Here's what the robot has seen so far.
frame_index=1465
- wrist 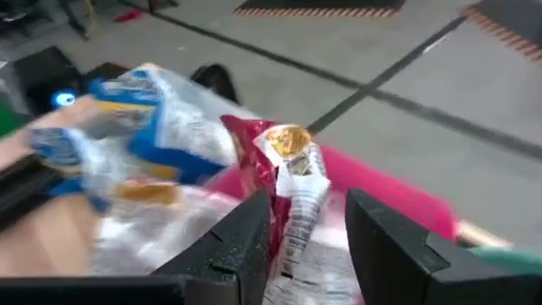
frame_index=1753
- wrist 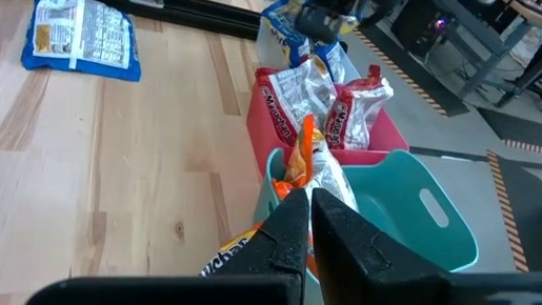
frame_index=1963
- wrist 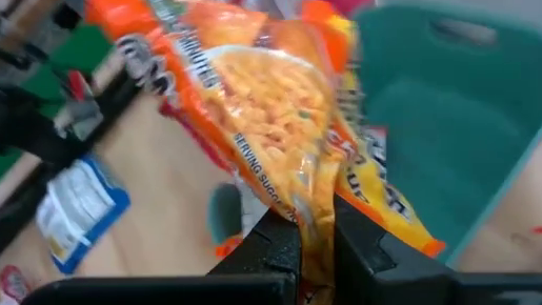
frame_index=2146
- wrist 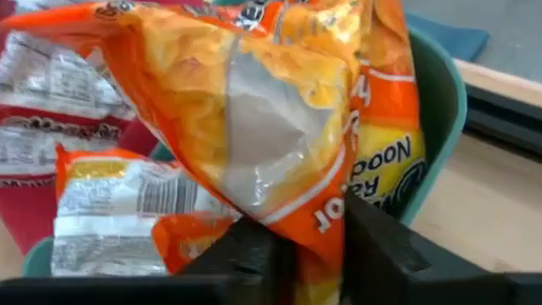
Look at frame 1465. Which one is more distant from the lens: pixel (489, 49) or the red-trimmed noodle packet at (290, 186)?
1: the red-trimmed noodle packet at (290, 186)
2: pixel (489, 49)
2: pixel (489, 49)
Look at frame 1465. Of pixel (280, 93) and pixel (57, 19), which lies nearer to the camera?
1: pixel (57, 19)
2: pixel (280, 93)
2: pixel (280, 93)
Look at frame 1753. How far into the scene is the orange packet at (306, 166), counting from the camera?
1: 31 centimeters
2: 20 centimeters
1: 31 centimeters
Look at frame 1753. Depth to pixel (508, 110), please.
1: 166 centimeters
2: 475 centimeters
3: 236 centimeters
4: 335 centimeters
4: 335 centimeters
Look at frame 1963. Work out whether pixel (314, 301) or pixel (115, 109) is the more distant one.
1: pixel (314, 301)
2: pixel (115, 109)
2: pixel (115, 109)
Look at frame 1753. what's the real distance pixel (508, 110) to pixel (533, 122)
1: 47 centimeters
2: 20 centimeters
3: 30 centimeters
3: 30 centimeters
